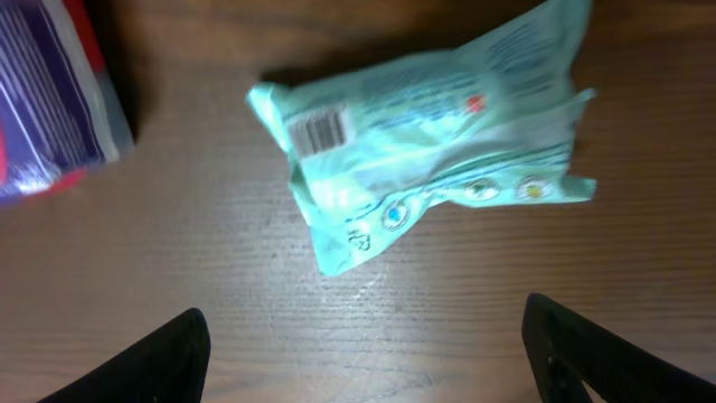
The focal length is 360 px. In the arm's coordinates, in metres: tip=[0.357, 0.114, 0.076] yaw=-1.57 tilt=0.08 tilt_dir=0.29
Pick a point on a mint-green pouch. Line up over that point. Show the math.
Mint-green pouch: at (436, 128)
Going straight down, the gripper lands at: (358, 240)
Gap right in the picture ≈ 0.027 m
Gap up in the picture ≈ 0.045 m
Picture right, in the arm's axes = (cos(yaw), sin(yaw)) = (cos(-1.57), sin(-1.57)) = (0.001, -1.000)
Picture up, in the arm's axes = (-sin(yaw), cos(yaw)) = (1.000, 0.001)
Move = gap right · picture right + gap up · picture up = 0.027 · (0.001, -1.000) + 0.045 · (1.000, 0.001) = (0.045, -0.027) m
Target = tip + move = (0.357, 0.114) + (0.045, -0.027) = (0.402, 0.087) m
Distance to move = √(0.045² + (-0.027)²) = 0.052 m
Already lined up (within 0.02 m)? 0.052 ≥ 0.02, so no
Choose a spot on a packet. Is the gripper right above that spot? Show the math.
Packet: at (65, 134)
Going straight down, the gripper lands at: (358, 240)
Gap right in the picture ≈ -0.096 m
Gap up in the picture ≈ 0.044 m
Picture right, in the arm's axes = (cos(yaw), sin(yaw)) = (cos(-1.57), sin(-1.57)) = (0.001, -1.000)
Picture up, in the arm's axes = (-sin(yaw), cos(yaw)) = (1.000, 0.001)
Move = gap right · picture right + gap up · picture up = -0.096 · (0.001, -1.000) + 0.044 · (1.000, 0.001) = (0.044, 0.096) m
Target = tip + move = (0.357, 0.114) + (0.044, 0.096) = (0.401, 0.210) m
Distance to move = √(0.044² + 0.096²) = 0.106 m
Lined up (within 0.02 m)? 0.106 ≥ 0.02, so no
